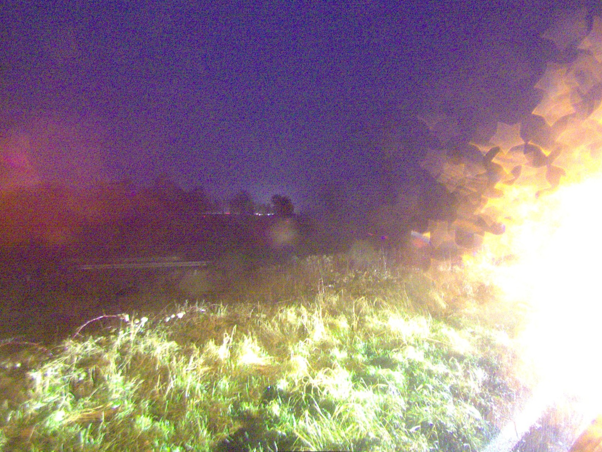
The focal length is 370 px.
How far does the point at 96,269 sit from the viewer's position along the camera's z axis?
91.6ft

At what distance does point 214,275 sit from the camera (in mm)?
22371

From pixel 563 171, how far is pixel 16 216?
264ft

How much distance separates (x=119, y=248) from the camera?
5945cm

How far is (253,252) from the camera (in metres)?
47.3

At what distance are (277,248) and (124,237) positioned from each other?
3911cm

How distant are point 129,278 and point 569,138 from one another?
82999 millimetres

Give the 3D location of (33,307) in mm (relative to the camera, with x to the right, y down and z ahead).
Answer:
(-13995, 4117, 20216)

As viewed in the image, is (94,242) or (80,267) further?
(94,242)

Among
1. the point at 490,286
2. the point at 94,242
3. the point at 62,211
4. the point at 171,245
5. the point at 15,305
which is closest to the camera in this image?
the point at 490,286

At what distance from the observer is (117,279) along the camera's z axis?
27423 millimetres

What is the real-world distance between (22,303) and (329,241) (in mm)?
52508

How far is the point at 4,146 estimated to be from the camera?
19.6 meters

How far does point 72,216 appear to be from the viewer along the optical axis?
75.0 m

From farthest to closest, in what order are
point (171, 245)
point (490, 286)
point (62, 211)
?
point (62, 211)
point (171, 245)
point (490, 286)

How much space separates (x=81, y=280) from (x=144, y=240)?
179 feet

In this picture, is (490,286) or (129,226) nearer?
(490,286)

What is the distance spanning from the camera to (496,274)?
8.45 metres

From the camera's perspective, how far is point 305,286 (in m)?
11.2

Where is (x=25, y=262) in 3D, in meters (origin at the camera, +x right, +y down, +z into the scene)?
(-26.44, 3.39, 36.94)

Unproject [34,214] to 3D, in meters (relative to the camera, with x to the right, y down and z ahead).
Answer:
(-48.56, -1.99, 70.19)

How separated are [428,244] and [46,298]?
50.9m

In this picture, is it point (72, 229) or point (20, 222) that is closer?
point (20, 222)
